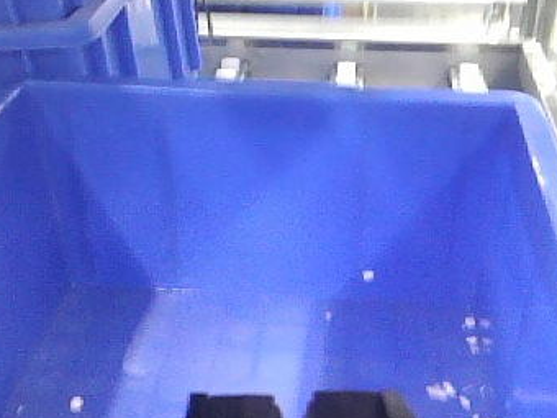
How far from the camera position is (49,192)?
0.585 m

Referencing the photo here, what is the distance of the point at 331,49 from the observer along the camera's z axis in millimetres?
987

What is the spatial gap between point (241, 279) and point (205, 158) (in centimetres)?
10.2

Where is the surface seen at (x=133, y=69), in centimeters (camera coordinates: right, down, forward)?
(-11.4, -11.0, 64.8)

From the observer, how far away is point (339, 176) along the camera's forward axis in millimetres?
558

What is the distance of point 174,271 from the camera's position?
61.4 cm

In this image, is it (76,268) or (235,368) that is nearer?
(235,368)

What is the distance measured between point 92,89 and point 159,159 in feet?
0.213

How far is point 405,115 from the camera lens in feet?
1.739

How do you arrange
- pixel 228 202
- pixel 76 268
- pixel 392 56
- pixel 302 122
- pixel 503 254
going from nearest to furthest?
1. pixel 503 254
2. pixel 302 122
3. pixel 228 202
4. pixel 76 268
5. pixel 392 56

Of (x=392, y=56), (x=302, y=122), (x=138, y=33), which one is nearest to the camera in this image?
(x=302, y=122)

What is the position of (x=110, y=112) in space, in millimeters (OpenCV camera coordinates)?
(-114, -65, 556)

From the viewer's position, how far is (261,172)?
56.4 cm

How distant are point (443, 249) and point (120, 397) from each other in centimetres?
24.3

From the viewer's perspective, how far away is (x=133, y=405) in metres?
0.522

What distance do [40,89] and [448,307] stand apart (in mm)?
325

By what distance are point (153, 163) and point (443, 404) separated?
255mm

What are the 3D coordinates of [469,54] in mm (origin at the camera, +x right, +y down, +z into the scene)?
(226, -183, 970)

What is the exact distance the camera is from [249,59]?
100.0 centimetres

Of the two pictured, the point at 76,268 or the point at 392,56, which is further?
the point at 392,56

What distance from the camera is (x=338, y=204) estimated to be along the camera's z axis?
1.866 feet

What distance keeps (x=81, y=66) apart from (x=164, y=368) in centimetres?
21.5

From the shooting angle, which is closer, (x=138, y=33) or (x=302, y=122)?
(x=302, y=122)
